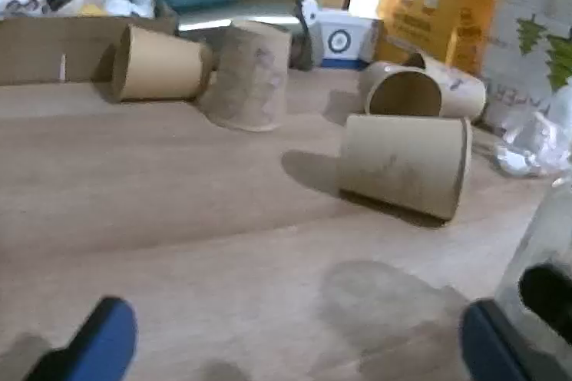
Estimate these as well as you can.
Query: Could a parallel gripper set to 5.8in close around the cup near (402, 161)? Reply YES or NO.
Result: YES
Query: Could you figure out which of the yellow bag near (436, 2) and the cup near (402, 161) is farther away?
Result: the yellow bag
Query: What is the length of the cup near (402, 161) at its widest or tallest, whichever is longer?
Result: 3.4in
